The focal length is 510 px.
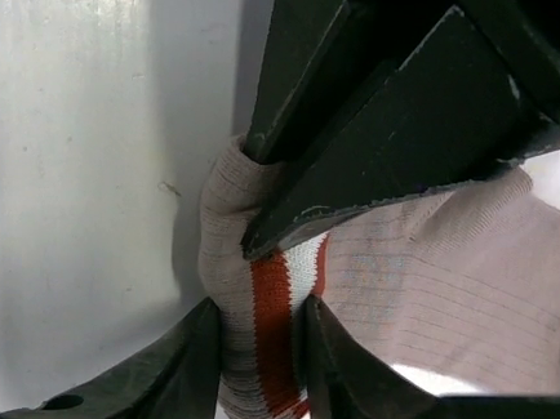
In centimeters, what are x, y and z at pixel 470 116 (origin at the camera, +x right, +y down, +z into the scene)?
(2.4, -1.2, 6.6)

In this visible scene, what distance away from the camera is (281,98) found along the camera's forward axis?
10.4 cm

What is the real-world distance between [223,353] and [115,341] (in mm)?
31

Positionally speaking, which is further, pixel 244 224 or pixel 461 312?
pixel 461 312

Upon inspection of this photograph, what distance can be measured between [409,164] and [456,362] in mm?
153

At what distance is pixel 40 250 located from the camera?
0.407 feet

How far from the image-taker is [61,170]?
0.400ft

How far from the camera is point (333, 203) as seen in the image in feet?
0.316

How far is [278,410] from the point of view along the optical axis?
0.141m

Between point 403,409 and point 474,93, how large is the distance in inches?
1.71

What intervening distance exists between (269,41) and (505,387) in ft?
0.620

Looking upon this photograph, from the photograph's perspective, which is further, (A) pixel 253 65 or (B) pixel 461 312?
(B) pixel 461 312

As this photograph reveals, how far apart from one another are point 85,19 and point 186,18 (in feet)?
0.078

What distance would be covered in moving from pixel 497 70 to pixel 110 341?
0.391 feet

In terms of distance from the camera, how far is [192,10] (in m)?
0.127

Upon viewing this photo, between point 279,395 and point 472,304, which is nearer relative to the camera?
point 279,395

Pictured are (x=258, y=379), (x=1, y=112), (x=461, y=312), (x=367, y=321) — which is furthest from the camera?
(x=461, y=312)

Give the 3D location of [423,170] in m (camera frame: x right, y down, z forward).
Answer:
(0.021, -0.006, 0.074)

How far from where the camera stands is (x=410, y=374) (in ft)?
0.668

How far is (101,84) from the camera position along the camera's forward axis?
0.399ft

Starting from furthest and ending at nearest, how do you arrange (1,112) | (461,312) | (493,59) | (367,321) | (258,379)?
(461,312) > (367,321) > (258,379) > (1,112) > (493,59)

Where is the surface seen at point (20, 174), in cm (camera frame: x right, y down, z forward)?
(-6.0, -0.8, 11.8)

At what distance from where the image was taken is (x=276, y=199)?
11.7cm
